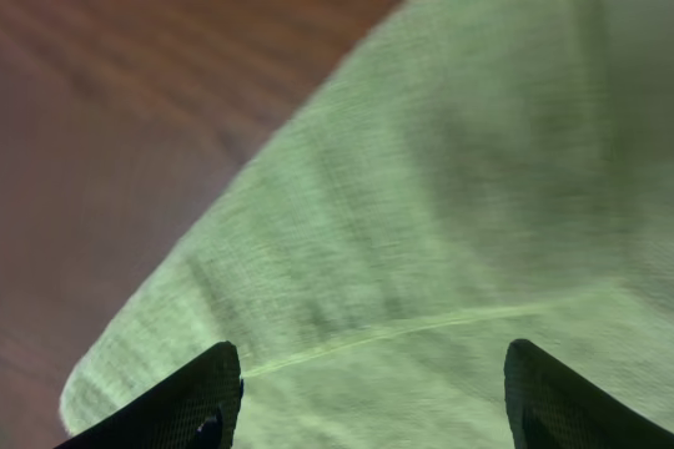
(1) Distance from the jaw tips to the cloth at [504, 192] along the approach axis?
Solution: ~6.9 cm
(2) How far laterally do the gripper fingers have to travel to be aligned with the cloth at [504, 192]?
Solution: right: 5.1 cm
